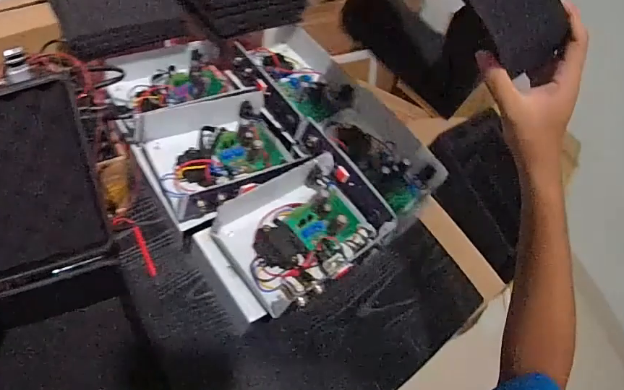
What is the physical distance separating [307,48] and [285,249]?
16.02 inches

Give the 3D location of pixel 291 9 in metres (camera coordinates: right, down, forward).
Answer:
(-0.023, -0.318, 0.729)

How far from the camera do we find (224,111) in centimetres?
64.6

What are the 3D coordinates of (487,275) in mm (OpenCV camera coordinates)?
(327, 149, 749)

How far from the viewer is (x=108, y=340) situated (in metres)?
0.498

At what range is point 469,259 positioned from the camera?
0.749 m

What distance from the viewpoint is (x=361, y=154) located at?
0.711 m

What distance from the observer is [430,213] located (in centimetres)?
76.7

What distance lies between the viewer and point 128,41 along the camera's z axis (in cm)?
63.2

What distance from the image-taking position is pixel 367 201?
655mm

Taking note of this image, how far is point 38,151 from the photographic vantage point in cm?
40.4

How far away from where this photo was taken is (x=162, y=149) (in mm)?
597

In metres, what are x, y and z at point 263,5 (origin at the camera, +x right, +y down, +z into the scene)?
(-0.069, -0.316, 0.700)
